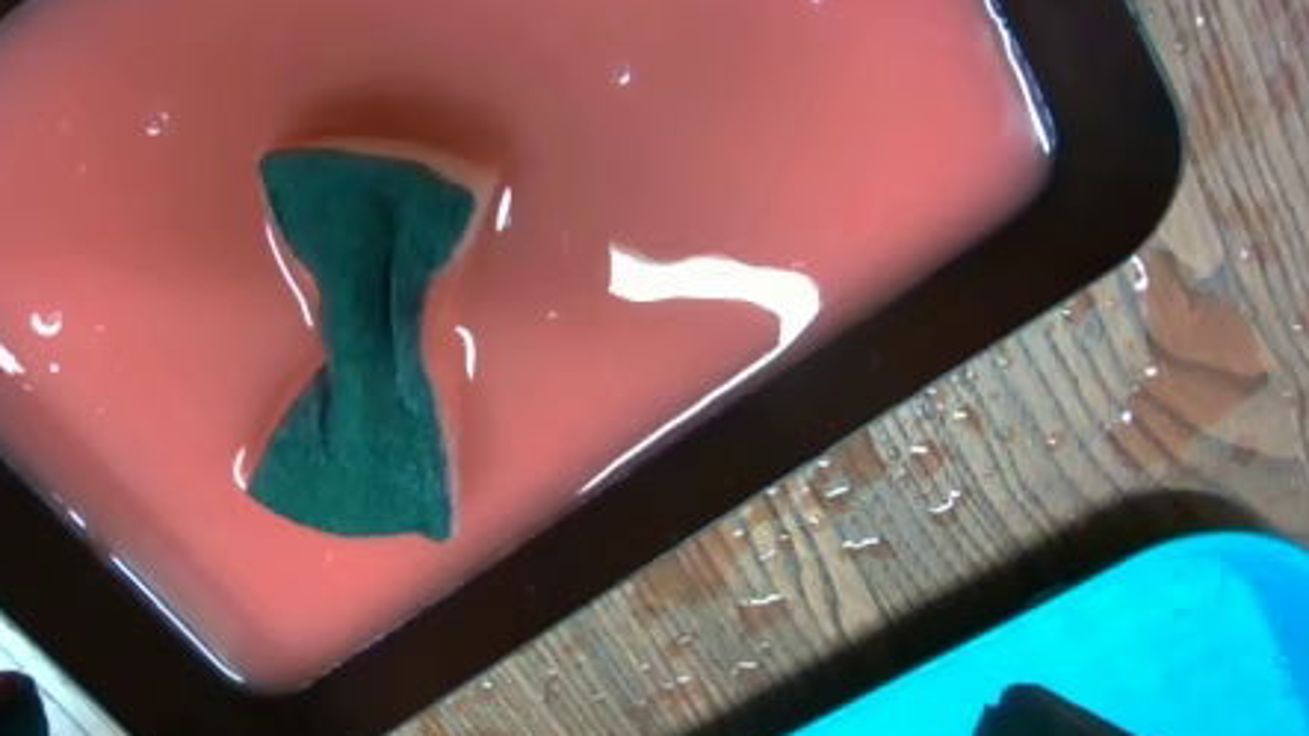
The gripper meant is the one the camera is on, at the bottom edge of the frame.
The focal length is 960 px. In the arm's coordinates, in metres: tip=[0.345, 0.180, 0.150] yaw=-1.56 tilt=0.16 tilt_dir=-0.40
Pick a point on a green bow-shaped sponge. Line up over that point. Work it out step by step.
Green bow-shaped sponge: pixel (367, 341)
Where the gripper would land: (472, 339)
Offset right in the image ≈ -0.024 m
Offset up in the image ≈ 0.006 m
Image right, in the arm's axes = (cos(yaw), sin(yaw)) = (cos(-1.56), sin(-1.56)) = (0.011, -1.000)
Image up, in the arm's axes = (-sin(yaw), cos(yaw)) = (1.000, 0.011)
Move = offset right × image right + offset up × image up = -0.024 × (0.011, -1.000) + 0.006 × (1.000, 0.011) = (0.006, 0.024) m
New position = tip + move = (0.345, 0.180) + (0.006, 0.024) = (0.351, 0.204) m
Length of the move = √(0.006² + 0.024²) = 0.025 m
Lined up before the move (within 0.02 m)? 0.025 ≥ 0.02, so no
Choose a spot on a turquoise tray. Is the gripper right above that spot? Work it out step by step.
Turquoise tray: pixel (1133, 666)
Where the gripper would land: (472, 339)
Offset right in the image ≈ 0.196 m
Offset up in the image ≈ -0.102 m
Image right, in the arm's axes = (cos(yaw), sin(yaw)) = (cos(-1.56), sin(-1.56)) = (0.011, -1.000)
Image up, in the arm's axes = (-sin(yaw), cos(yaw)) = (1.000, 0.011)
Move = offset right × image right + offset up × image up = 0.196 × (0.011, -1.000) + (-0.102) × (1.000, 0.011) = (-0.100, -0.197) m
New position = tip + move = (0.345, 0.180) + (-0.100, -0.197) = (0.245, -0.017) m
Length of the move = √((-0.100)² + (-0.197)²) = 0.221 m
Lined up (within 0.02 m)? 0.221 ≥ 0.02, so no
